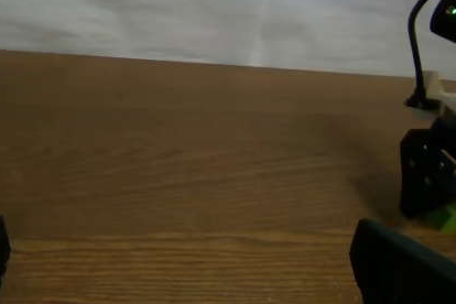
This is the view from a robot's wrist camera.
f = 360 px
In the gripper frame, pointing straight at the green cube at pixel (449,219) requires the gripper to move down.
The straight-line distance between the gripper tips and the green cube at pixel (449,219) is 38.5 cm.
